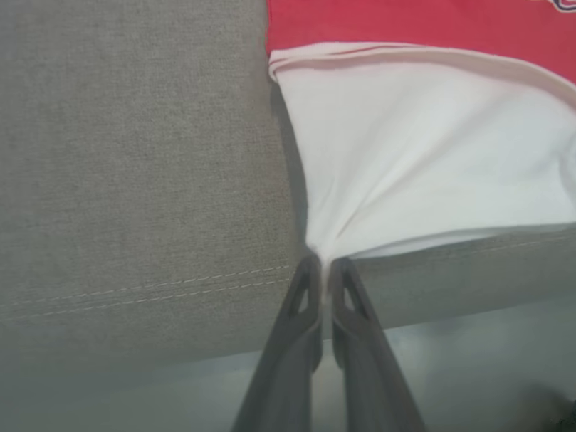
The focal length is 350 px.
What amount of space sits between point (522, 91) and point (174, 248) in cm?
19.1

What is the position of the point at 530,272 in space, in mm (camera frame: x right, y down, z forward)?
(156, 36, 204)

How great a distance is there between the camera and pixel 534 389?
411 millimetres

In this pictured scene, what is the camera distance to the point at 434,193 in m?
0.15

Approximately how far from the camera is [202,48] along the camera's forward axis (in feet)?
0.64

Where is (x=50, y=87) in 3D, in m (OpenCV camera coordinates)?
(-0.117, -0.064, 0.189)

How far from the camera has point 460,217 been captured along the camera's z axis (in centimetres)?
14.8

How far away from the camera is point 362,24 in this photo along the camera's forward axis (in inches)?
7.31

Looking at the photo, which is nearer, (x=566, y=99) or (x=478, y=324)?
(x=566, y=99)

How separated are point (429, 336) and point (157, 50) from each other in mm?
435

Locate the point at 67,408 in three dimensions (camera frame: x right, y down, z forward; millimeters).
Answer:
(-270, 237, 439)

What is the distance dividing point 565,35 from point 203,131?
0.21 meters

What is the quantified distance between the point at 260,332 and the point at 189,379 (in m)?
0.30

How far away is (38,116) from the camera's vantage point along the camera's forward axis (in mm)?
186

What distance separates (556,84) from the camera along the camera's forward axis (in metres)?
0.16

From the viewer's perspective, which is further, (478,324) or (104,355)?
(478,324)

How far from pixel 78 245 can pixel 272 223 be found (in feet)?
0.31

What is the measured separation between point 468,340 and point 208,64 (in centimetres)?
45.0

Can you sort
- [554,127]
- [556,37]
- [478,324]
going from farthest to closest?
[478,324] → [556,37] → [554,127]

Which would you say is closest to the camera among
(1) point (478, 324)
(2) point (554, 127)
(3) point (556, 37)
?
(2) point (554, 127)

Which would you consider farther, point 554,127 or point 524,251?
point 524,251

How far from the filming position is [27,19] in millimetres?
198

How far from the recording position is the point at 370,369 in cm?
6.5
